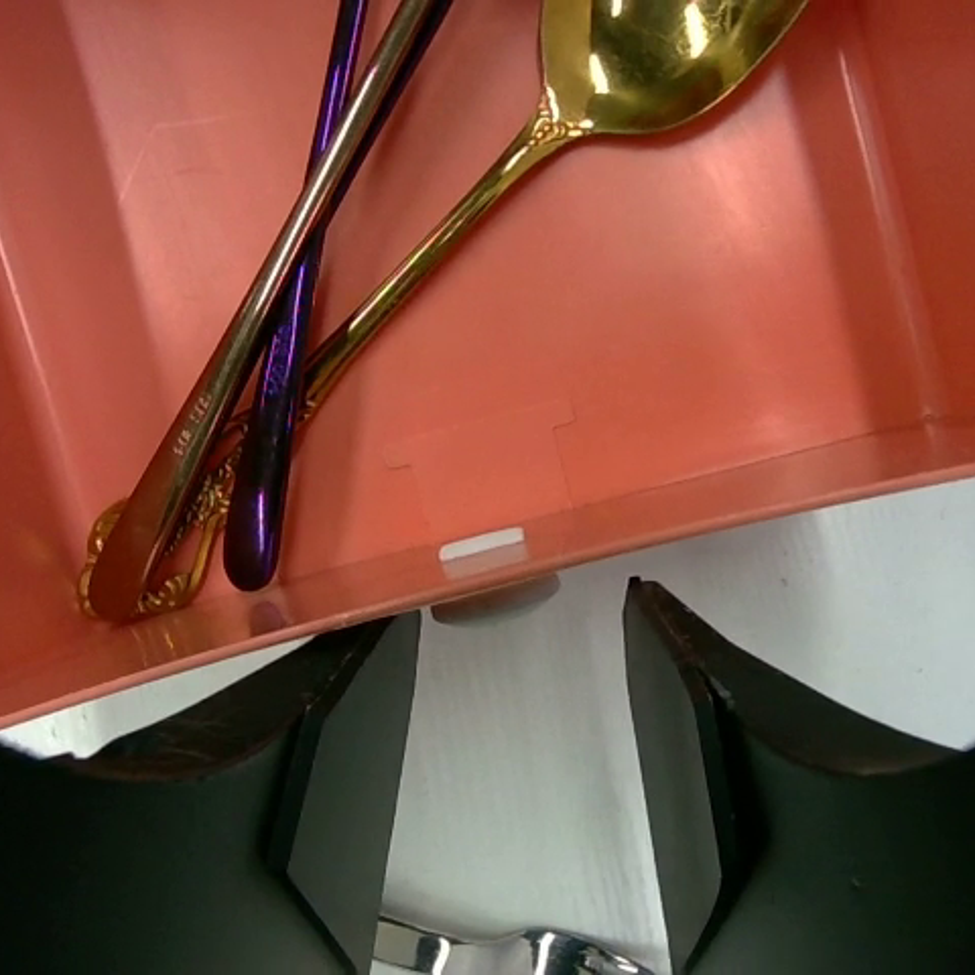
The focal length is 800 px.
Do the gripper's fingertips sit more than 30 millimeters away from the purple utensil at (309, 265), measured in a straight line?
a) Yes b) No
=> a
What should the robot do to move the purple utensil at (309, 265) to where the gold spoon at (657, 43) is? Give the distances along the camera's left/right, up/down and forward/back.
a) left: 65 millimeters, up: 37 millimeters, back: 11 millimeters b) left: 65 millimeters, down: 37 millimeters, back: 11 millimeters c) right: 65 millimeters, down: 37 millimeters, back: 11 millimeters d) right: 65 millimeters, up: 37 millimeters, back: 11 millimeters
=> d
